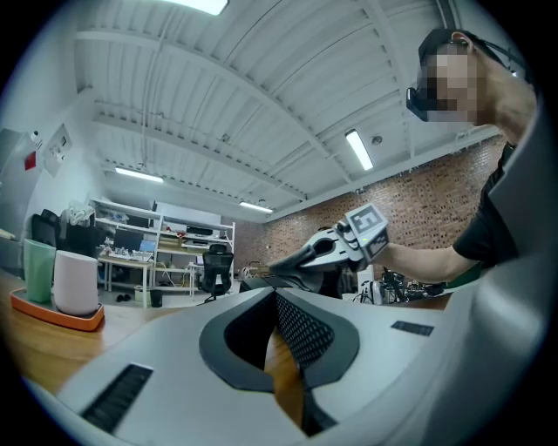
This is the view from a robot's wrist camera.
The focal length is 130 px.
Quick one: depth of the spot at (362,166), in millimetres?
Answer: 2804 millimetres from the camera.
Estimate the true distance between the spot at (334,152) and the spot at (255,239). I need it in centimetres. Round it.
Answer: Roughly 454 centimetres.
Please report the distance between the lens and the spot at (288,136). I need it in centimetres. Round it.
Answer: 208 centimetres, roughly.
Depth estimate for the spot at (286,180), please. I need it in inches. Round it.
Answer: Roughly 136 inches.
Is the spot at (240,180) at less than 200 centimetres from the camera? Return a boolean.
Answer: False
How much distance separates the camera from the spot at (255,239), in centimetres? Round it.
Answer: I'd estimate 572 centimetres.
